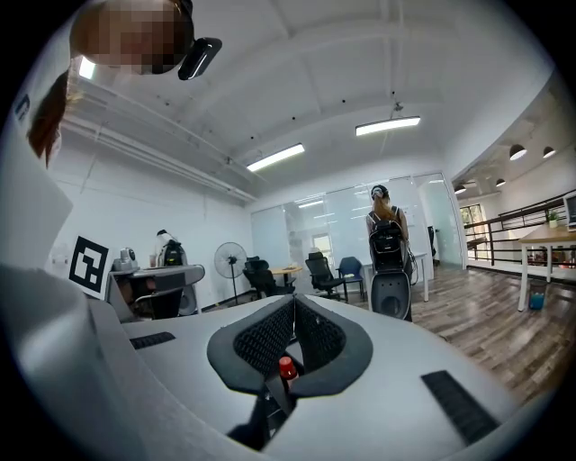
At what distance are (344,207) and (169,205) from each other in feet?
12.159

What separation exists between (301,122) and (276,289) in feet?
10.252

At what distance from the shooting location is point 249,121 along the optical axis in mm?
2303

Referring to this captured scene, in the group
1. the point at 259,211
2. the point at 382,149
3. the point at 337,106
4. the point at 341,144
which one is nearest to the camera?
the point at 337,106

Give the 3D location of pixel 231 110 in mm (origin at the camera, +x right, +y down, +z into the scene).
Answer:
(-1222, -2278, 1963)

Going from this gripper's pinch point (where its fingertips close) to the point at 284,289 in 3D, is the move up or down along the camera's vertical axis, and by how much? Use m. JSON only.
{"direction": "down", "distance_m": 0.936}

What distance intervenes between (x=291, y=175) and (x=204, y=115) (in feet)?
8.137

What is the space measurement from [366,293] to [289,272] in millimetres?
1667

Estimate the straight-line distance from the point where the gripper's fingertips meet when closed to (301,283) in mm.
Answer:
3333

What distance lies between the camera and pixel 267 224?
12.234ft

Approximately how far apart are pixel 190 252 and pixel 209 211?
1.072 metres

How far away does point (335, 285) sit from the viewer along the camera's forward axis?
2253 mm

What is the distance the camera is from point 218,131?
7.723 ft

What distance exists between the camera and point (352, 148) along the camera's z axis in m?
3.009

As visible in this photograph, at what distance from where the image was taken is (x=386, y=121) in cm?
158.8

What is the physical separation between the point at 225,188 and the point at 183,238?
144.5cm

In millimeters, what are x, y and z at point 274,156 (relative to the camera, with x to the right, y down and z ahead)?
(-400, -1356, 2326)

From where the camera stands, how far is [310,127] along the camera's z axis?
2.391 meters

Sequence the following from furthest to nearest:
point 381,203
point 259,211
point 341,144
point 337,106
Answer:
point 259,211, point 341,144, point 337,106, point 381,203

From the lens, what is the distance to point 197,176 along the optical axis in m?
2.288

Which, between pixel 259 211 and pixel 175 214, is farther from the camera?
pixel 259 211

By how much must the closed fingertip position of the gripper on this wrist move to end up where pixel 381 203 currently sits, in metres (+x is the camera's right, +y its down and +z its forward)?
(0.827, -0.296, 1.064)

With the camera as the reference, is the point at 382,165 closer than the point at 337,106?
No

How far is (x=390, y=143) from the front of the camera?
264.1 centimetres

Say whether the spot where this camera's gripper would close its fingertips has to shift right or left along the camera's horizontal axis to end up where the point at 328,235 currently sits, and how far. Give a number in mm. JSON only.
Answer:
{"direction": "right", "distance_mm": 758}

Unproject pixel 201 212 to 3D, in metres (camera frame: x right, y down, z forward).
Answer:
(-2.150, -0.393, 2.719)

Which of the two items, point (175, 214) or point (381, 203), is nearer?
point (381, 203)
